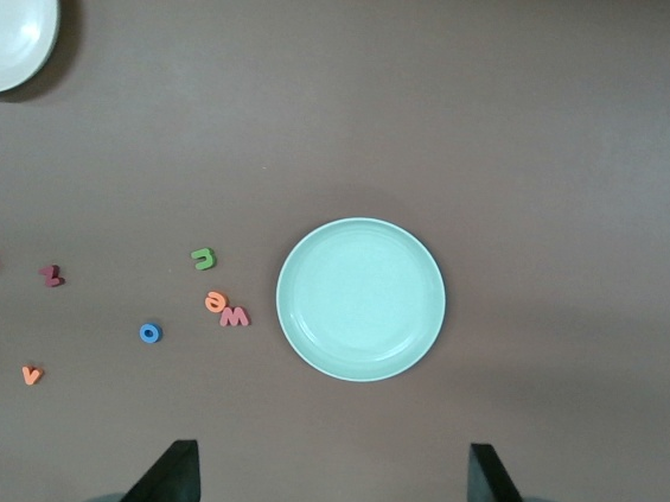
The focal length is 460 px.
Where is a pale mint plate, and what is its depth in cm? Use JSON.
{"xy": [361, 287], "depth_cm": 55.9}
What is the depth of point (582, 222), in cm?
53.5
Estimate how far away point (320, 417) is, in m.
0.604
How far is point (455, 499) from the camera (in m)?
0.619
